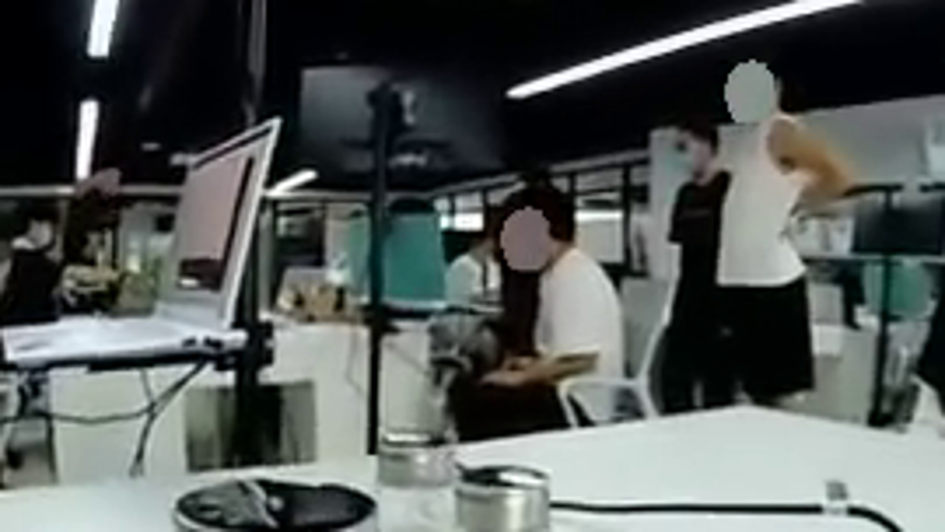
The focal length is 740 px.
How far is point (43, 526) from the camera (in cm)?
49.5
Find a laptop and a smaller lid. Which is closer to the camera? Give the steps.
Laptop: at (211, 274), depth: about 84.8 cm
Smaller lid: at (498, 495), depth: about 33.2 cm
Compare the depths: 33.2 < 84.8
Answer: smaller lid
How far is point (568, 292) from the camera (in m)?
2.294
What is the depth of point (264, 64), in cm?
92.0
